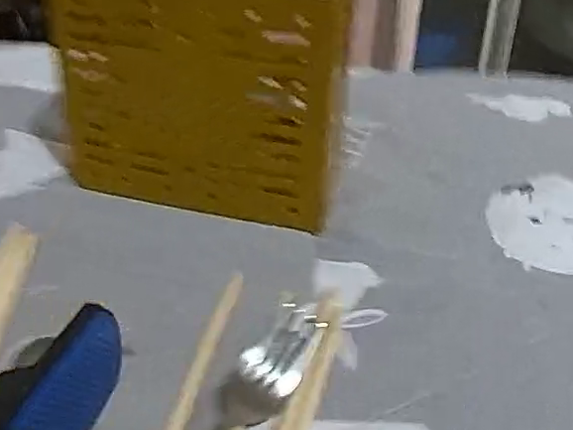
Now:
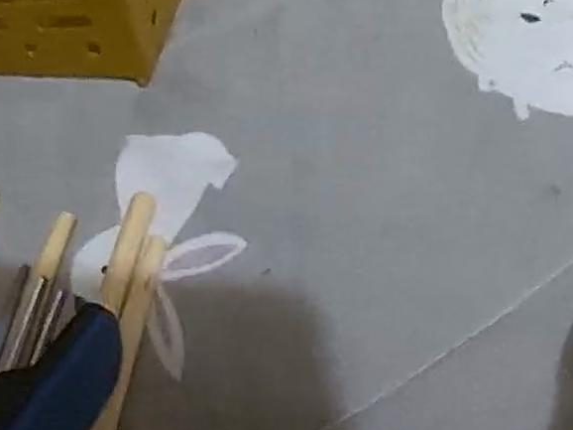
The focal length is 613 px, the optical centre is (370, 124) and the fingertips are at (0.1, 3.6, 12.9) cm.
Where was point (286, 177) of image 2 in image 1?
[405, 285]
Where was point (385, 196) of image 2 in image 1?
[456, 299]
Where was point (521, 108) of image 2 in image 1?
[527, 266]
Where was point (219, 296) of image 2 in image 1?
[375, 335]
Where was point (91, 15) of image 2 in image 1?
[298, 192]
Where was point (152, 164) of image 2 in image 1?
[333, 274]
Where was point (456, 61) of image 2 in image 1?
[493, 240]
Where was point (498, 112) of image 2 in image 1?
[514, 267]
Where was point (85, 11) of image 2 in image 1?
[295, 189]
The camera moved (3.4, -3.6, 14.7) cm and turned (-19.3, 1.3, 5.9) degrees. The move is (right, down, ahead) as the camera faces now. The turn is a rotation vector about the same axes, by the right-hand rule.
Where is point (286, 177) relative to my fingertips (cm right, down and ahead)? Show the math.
Match in image 1: (405, 285)
Lens distortion: small
With the camera's turn undone = (405, 285) rotated by (19.3, -1.3, -5.9) degrees = (396, 72)
Parallax in x = 396 − 286 = 110 px
Pixels from centre = 396 − 370 = 26 px
Depth = (focal length × move right − pixels from centre × move ahead) / parallax = (613 × 3.4 − 26 × 14.7) / 110 = (2084.2 − 382.2) / 110 = 1702 / 110 = 15.5 cm
Right of the camera = (x − centre x) × depth / focal length = (286 − 370) × 15.5 / 613 = -2.1 cm
Down from the camera = (y − centre y) × depth / focal length = (177 − 124) × 15.5 / 613 = 1.3 cm
Offset = (right, down, depth) − fingertips = (-2.1, 1.3, 15.5) − (0.1, 3.6, 12.9) = (-2.2, -2.3, 2.6) cm
Would the fingertips close on that exact spot? no
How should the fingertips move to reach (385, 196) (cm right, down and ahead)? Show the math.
Match in image 1: (456, 299)
Lens distortion: too large to triangulate
Depth ≈ 14.9 cm
Right of the camera = (x − centre x) × depth / focal length = (385 − 370) × 14.9 / 613 = 0.4 cm
Down from the camera = (y − centre y) × depth / focal length = (196 − 124) × 14.9 / 613 = 1.8 cm
Offset = (right, down, depth) − fingertips = (0.4, 1.8, 14.9) − (0.1, 3.6, 12.9) = (0.3, -1.8, 2.0) cm
Would the fingertips close on that exact spot? no
